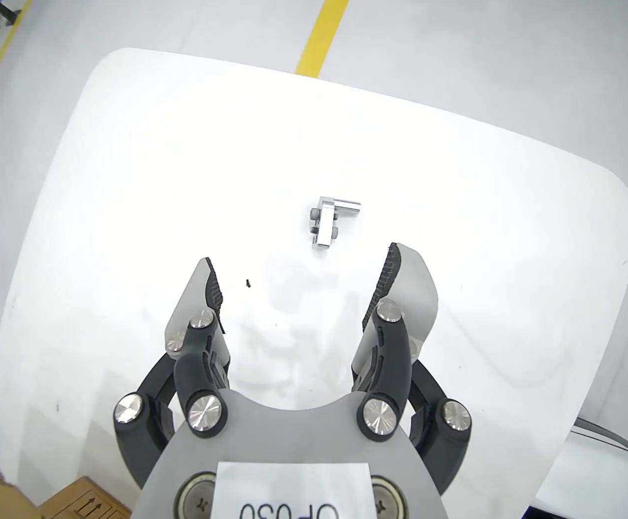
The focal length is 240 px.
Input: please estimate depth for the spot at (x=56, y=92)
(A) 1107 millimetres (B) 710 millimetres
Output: A
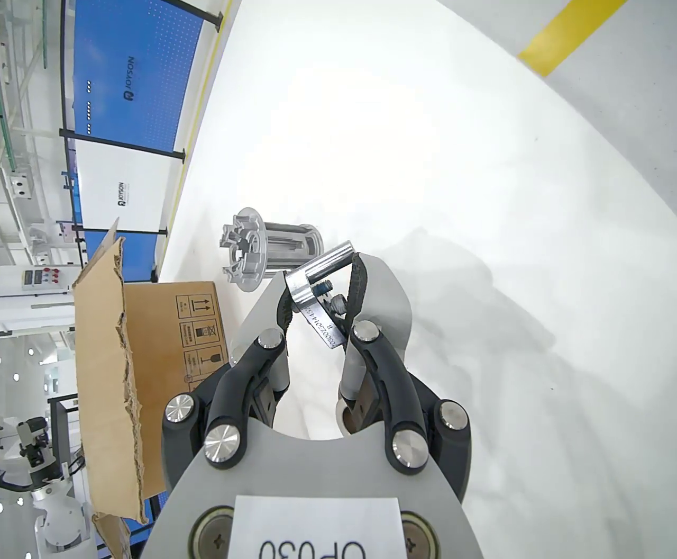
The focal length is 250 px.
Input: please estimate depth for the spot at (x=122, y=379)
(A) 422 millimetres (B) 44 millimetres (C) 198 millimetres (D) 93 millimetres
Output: C
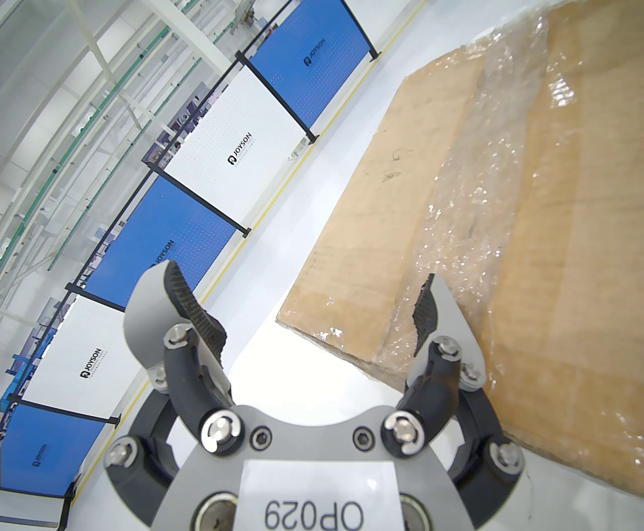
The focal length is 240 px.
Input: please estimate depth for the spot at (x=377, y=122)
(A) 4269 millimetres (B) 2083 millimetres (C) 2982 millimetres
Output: B
